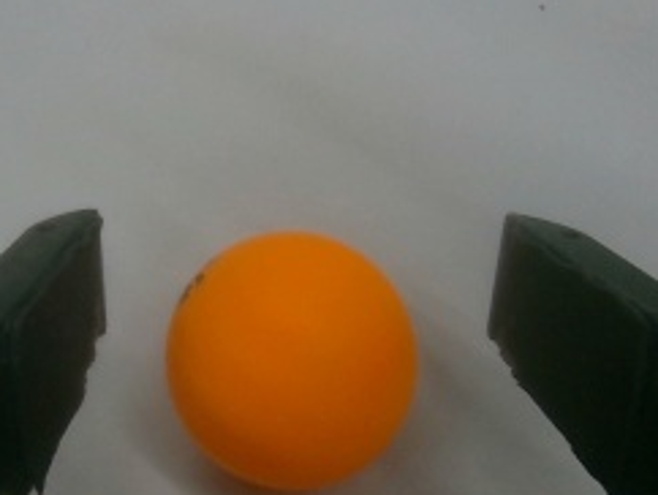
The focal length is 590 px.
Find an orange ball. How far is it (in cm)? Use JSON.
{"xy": [289, 335], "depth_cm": 8.6}
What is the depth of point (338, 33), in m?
0.17
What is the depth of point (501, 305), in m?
0.10
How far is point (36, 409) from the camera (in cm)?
6.9
